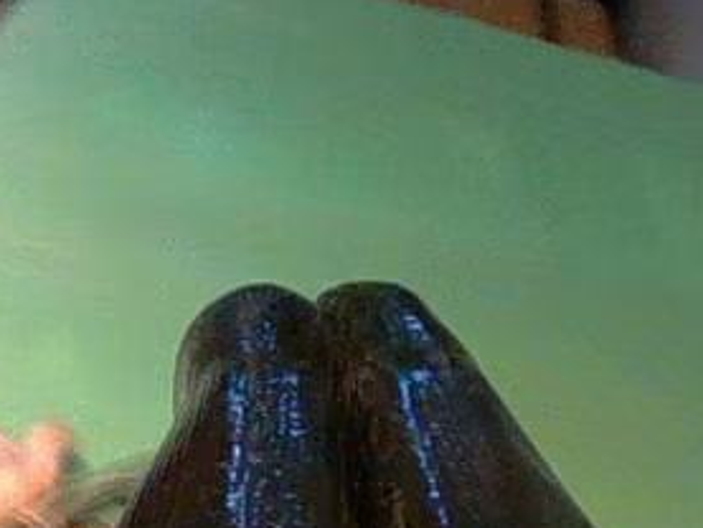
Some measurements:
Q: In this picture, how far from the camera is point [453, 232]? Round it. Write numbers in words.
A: Forty-eight centimetres
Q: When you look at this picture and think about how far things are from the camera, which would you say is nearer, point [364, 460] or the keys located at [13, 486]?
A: Point [364, 460]
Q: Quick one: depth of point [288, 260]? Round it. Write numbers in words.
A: Forty-four centimetres
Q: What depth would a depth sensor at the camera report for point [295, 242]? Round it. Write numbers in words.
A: Forty-five centimetres
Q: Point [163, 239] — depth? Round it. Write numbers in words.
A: Forty-three centimetres
